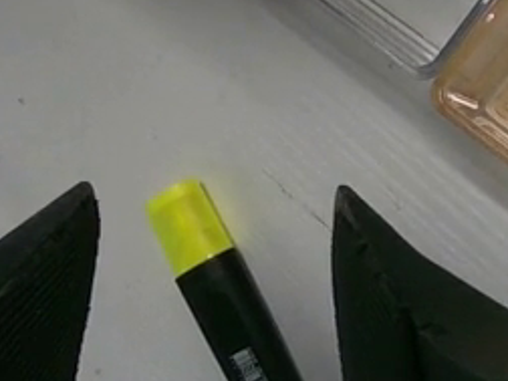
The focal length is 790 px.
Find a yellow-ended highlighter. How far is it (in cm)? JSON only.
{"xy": [230, 315], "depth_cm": 30.1}
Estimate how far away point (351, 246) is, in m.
0.12
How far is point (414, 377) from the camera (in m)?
0.08
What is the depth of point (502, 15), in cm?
21.7
